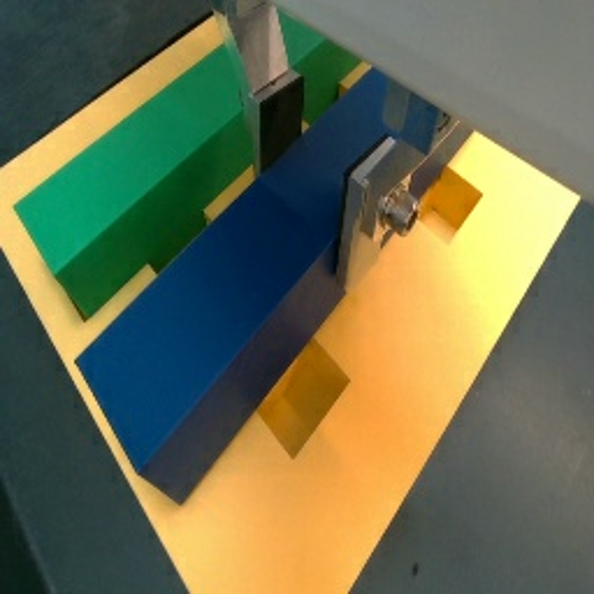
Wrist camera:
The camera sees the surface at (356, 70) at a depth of 219 millimeters.
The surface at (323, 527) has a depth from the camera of 124 millimeters.
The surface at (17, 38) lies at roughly 259 millimeters from the camera.
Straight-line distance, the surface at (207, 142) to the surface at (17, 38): 206 millimeters.
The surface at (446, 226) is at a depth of 203 millimeters.
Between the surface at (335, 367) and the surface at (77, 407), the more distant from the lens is the surface at (77, 407).
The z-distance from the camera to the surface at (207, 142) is 162 millimeters.
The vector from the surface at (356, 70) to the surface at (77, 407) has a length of 217 millimeters.
